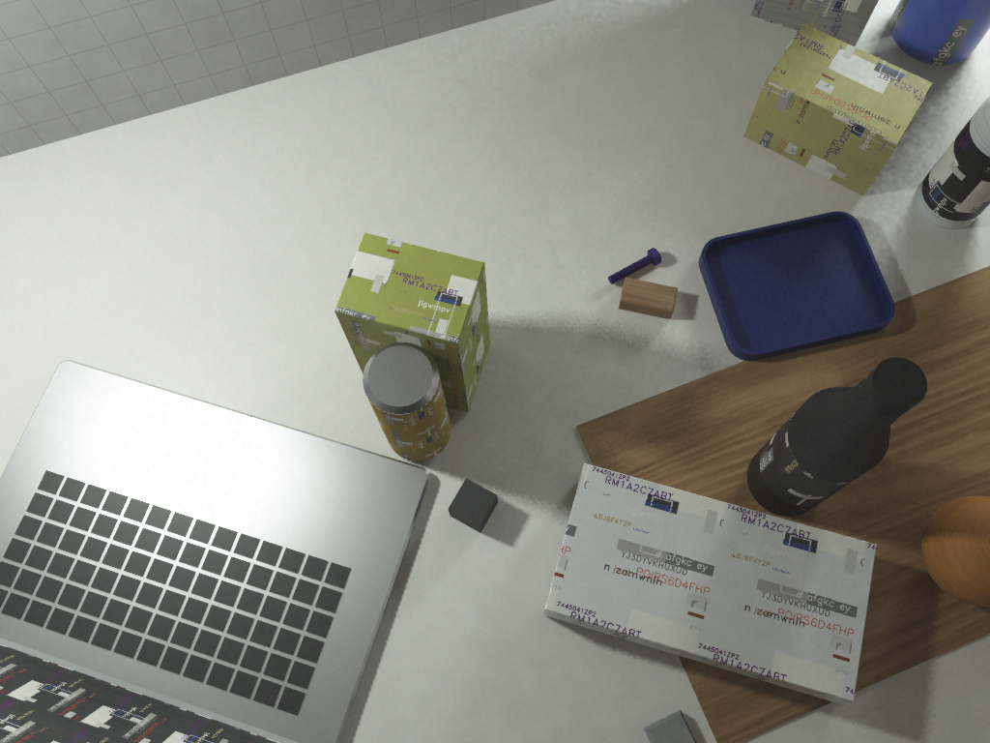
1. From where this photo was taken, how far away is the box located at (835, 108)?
Along the camera's viewing axis, the box located at (835, 108) is 75.3 centimeters out.
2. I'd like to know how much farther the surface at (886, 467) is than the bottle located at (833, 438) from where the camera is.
From the camera, the surface at (886, 467) is more distant than the bottle located at (833, 438) by 15.9 centimeters.
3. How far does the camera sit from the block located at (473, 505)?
As far as I can tell, the block located at (473, 505) is 69.5 centimeters from the camera.
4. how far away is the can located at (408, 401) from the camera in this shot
From where the picture was taken, the can located at (408, 401) is about 61.4 centimeters away.
